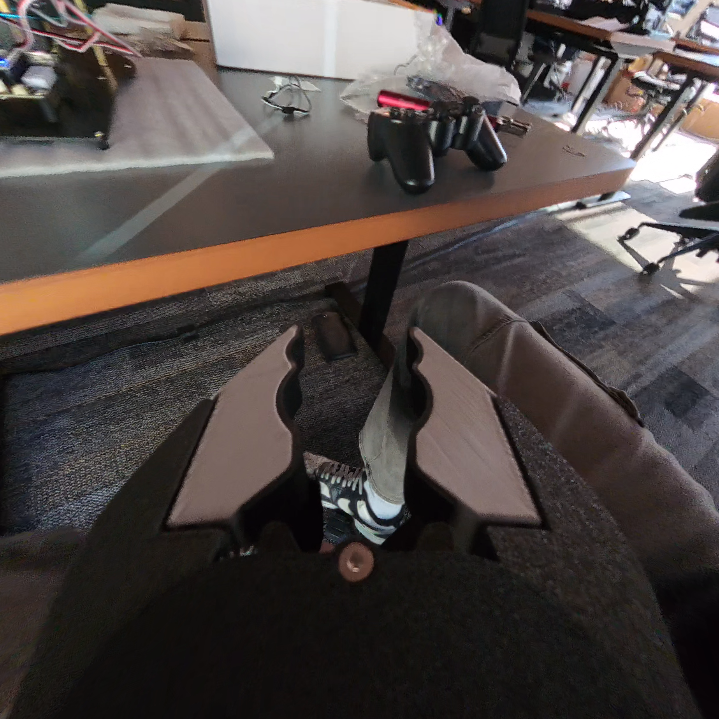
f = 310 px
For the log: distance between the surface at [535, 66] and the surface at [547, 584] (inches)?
99.4 inches.
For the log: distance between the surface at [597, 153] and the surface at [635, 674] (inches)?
24.0 inches.
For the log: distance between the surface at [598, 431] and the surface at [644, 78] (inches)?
182.1 inches.
